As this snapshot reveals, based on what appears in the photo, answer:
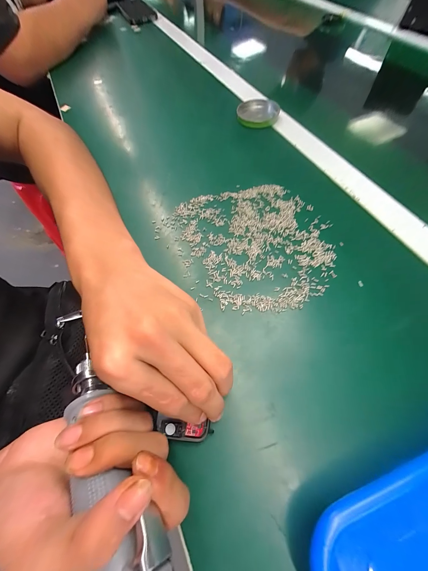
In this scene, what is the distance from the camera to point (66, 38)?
0.582m

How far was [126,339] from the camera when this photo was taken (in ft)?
0.375

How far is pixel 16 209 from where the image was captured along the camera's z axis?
4.347ft

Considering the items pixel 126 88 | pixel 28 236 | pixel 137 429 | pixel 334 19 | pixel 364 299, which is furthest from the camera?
pixel 28 236

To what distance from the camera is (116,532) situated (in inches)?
3.92

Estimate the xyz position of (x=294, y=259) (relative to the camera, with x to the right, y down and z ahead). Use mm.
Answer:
(84, -27, 234)

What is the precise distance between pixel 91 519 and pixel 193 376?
2.86 inches

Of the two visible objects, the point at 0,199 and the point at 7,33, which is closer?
the point at 7,33

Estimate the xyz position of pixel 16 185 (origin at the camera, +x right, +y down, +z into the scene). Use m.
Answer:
(-0.753, -0.380, 0.855)

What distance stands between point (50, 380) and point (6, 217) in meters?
1.588

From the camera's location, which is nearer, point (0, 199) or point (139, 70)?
point (139, 70)

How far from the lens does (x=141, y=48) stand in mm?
595

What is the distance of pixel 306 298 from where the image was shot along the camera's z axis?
0.701ft

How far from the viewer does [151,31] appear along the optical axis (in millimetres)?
563

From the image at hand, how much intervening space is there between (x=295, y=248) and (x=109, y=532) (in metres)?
0.244

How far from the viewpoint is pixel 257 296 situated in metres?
0.216

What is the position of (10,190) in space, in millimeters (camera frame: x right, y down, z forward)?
(-1164, -545, 1285)

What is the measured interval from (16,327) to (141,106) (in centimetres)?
87.0

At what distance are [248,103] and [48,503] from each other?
19.60 inches

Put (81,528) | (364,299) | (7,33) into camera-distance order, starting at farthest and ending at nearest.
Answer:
(7,33), (364,299), (81,528)

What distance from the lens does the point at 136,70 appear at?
0.691 metres

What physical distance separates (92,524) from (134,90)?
1.058 meters
